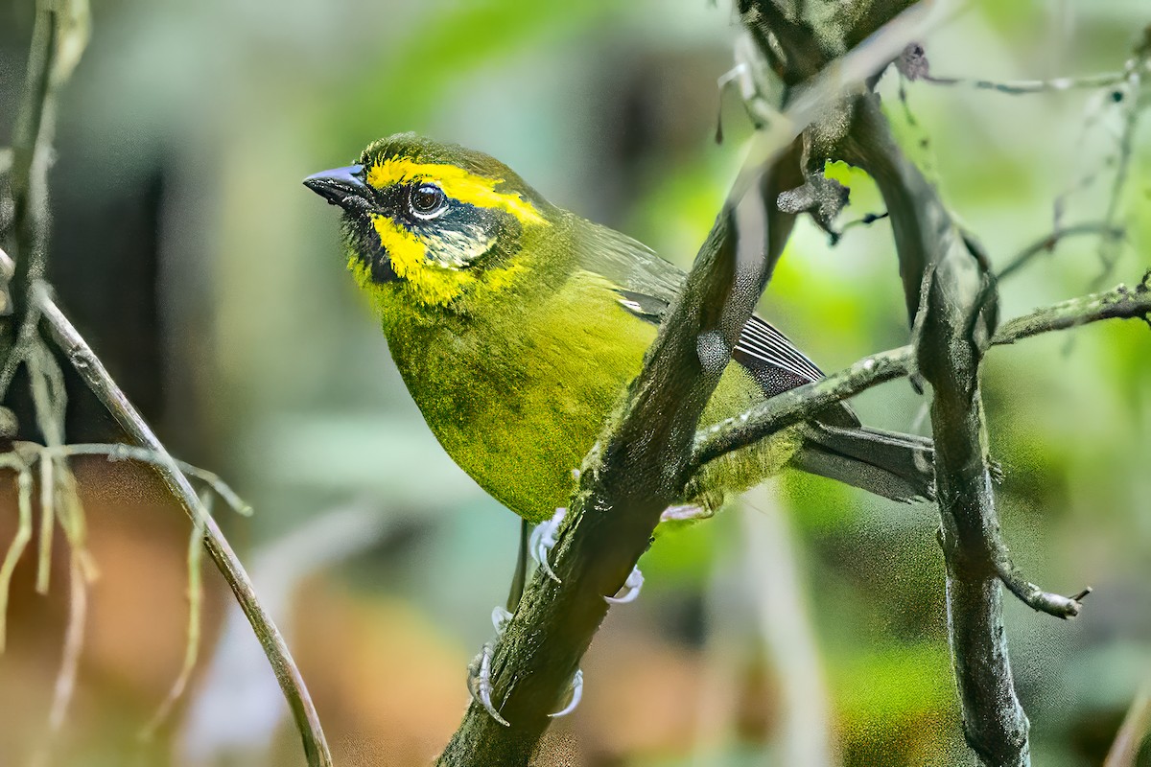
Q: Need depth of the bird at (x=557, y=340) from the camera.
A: Depth: 306 mm.
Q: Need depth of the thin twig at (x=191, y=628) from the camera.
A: Depth: 317 mm.
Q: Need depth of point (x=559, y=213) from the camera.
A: Depth: 310 mm.
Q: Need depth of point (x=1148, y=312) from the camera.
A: Depth: 284 mm.
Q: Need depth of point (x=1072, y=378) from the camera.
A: Depth: 294 mm.
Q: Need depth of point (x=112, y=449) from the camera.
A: Depth: 315 mm.
